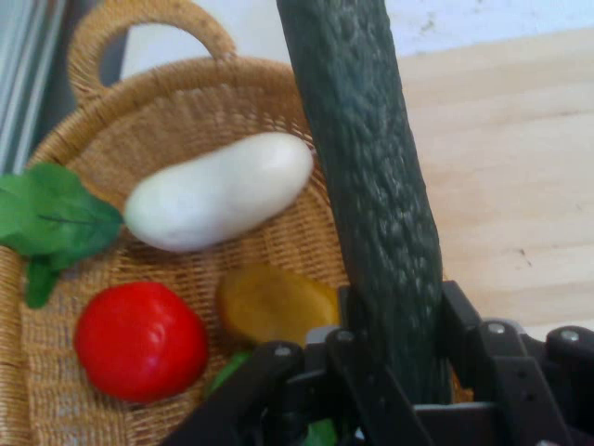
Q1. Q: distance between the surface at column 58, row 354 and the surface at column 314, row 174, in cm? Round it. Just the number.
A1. 21

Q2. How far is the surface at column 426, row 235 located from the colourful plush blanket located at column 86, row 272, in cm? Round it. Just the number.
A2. Can't see any colourful plush blanket.

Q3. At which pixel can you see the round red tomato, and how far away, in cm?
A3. column 140, row 342, 32 centimeters

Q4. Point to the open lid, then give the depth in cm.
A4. Not in view.

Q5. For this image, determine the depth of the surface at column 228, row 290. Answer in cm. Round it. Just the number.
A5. 34

